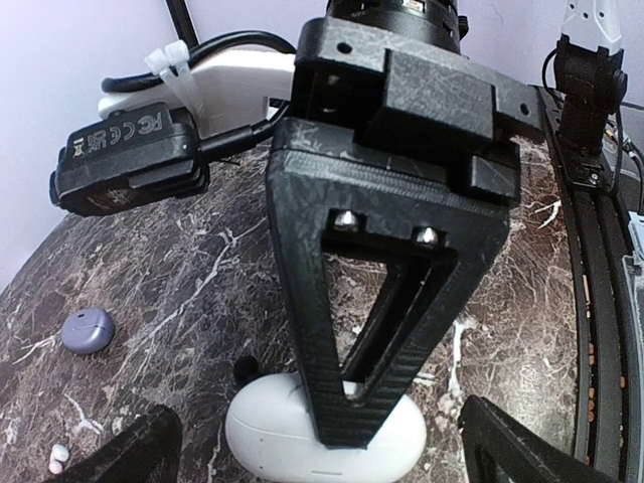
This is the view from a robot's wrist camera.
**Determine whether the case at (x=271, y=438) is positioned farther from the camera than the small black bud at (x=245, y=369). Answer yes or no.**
No

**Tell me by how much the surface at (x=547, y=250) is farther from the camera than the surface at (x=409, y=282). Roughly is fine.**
17 cm

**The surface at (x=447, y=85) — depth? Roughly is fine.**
7 cm

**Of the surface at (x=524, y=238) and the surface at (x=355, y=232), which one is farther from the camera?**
The surface at (x=524, y=238)

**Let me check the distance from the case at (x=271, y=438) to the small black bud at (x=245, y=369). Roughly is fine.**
16 cm

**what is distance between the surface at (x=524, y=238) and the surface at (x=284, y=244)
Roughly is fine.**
29 cm

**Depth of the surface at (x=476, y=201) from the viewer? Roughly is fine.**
8 cm

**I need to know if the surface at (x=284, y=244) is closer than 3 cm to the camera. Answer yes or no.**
No

